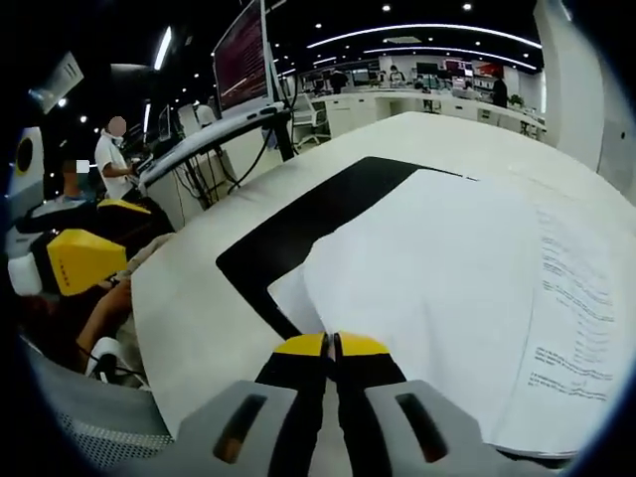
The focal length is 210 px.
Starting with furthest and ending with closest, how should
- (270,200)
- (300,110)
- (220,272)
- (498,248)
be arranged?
(300,110), (270,200), (220,272), (498,248)

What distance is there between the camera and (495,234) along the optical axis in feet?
0.52

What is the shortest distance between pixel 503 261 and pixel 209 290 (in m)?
0.28

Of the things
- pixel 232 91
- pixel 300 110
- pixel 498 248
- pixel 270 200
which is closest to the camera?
pixel 498 248

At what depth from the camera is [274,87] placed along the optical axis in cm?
26.4

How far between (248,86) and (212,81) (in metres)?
5.58

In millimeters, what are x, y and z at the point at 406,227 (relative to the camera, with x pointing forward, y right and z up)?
(197, 80, 17)

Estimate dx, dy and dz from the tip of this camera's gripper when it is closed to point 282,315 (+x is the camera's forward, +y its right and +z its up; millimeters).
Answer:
(28, -37, 6)

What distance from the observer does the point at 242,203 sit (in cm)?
31.8

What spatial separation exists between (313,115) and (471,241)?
3.03 metres

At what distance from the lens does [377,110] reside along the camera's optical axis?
2.02 metres

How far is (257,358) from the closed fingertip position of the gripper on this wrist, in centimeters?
5.6

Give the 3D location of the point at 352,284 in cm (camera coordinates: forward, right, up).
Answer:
(15.8, 2.0, -3.1)

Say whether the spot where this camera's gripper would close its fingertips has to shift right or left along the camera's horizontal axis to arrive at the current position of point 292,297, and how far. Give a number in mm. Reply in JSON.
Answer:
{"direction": "left", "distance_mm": 30}

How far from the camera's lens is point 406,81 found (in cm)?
394.5

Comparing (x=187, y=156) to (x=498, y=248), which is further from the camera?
(x=187, y=156)

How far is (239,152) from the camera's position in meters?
1.62

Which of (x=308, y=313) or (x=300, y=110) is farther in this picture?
(x=300, y=110)

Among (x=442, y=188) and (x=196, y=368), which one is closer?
(x=196, y=368)

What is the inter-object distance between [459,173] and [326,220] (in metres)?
0.23

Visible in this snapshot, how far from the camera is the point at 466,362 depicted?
90 millimetres

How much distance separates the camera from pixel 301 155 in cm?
44.9

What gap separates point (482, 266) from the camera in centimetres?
13.8

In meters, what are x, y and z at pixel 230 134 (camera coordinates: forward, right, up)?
(0.277, -0.153, 0.174)

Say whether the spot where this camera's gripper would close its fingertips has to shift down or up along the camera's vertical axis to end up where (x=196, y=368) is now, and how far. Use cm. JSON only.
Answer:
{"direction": "down", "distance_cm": 3.8}

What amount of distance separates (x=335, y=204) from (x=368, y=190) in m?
0.05

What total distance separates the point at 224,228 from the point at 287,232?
109 millimetres
